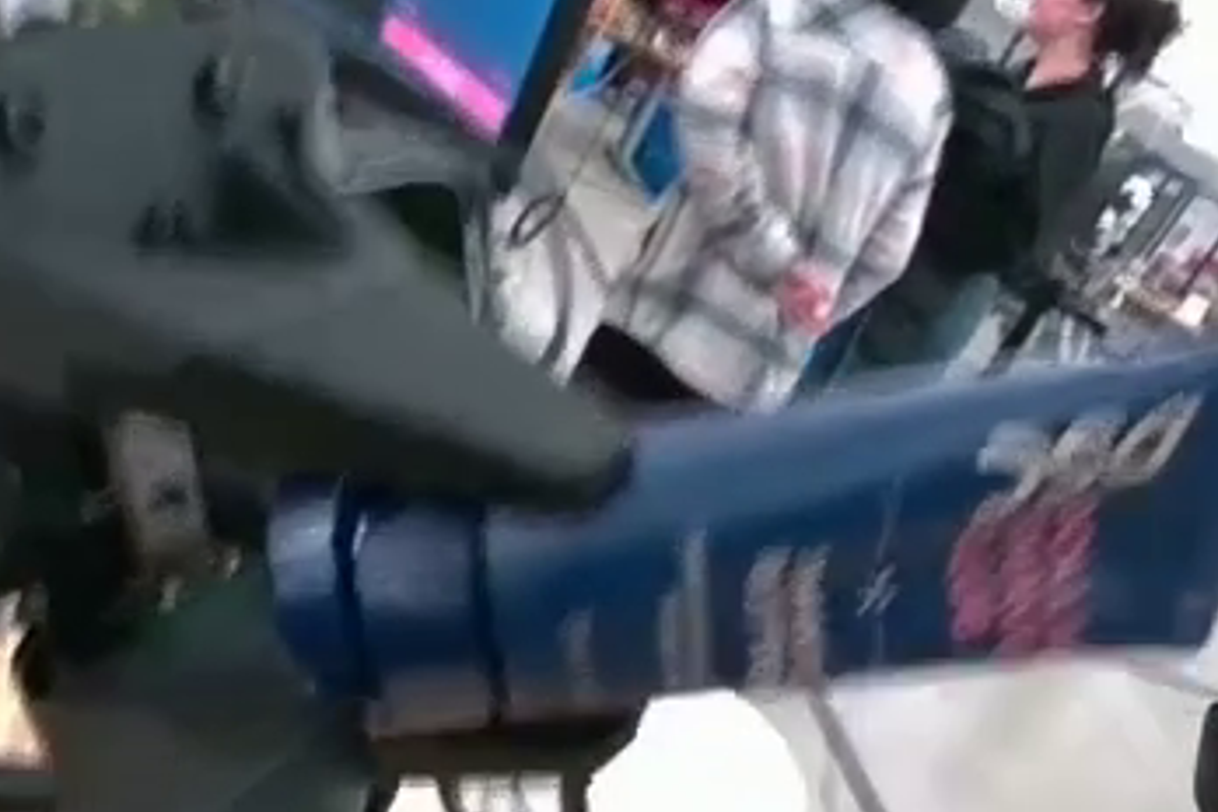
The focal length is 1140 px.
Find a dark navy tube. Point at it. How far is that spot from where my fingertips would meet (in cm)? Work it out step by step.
Where the fingertips would meet: at (791, 747), depth ≈ 10.9 cm
Dark navy tube: at (1002, 516), depth ≈ 10.7 cm
Forward = object depth - fingertip depth = 10.7 - 10.9 = -0.2 cm
Right of the fingertips ≈ 2.0 cm
Down from the fingertips ≈ -2.2 cm
Distance = √(forward² + right² + down²) = √((-0.2)² + 2.0² + (-2.2)²) = 3.0 cm
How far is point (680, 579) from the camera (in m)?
0.11
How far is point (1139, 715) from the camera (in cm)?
373.5
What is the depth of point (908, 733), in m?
2.85
